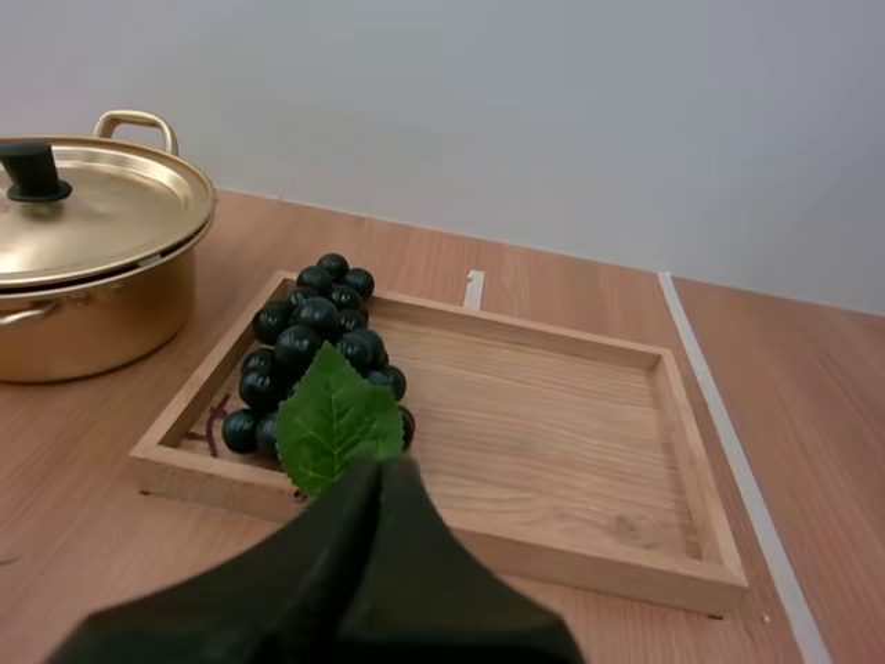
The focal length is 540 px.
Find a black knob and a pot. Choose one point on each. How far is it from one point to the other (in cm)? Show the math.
Black knob: at (29, 162), depth ≈ 26.0 cm
Pot: at (105, 217), depth ≈ 27.5 cm
Offset across the image ≈ 3.7 cm
Depth offset = 27.5 − 26.0 = 1.5 cm
Total distance = √(offset across the image² + depth offset²) = √(3.7² + 1.5²) = 4.0 cm
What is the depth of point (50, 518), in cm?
22.1
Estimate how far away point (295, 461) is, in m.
0.21
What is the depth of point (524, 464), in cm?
27.0
